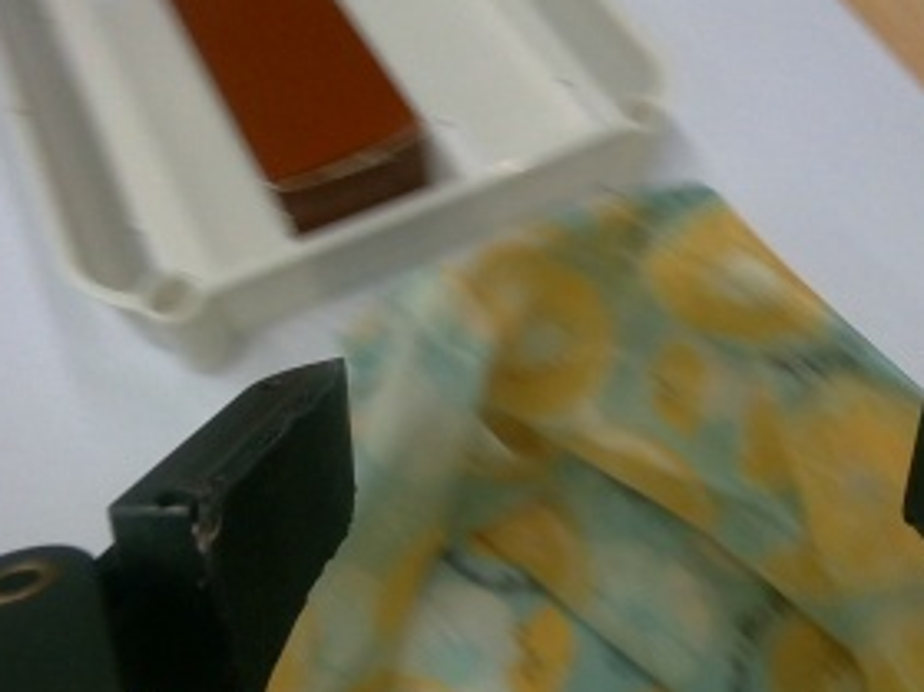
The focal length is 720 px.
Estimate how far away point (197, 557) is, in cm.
6.2
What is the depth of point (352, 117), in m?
0.208
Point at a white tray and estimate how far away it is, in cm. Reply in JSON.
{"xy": [521, 67], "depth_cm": 30.2}
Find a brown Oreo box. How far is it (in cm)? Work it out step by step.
Position in the image: (329, 124)
Endpoints: (233, 111), (361, 42)
Size in pixels = sqrt((361 - 233)^2 + (111 - 42)^2) = 145 px
True size ≈ 4.4 cm
Distance from the camera = focal length * true size / size in pixels = 720 * 4.4 / 145 = 21.8 cm
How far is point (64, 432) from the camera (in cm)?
21.8
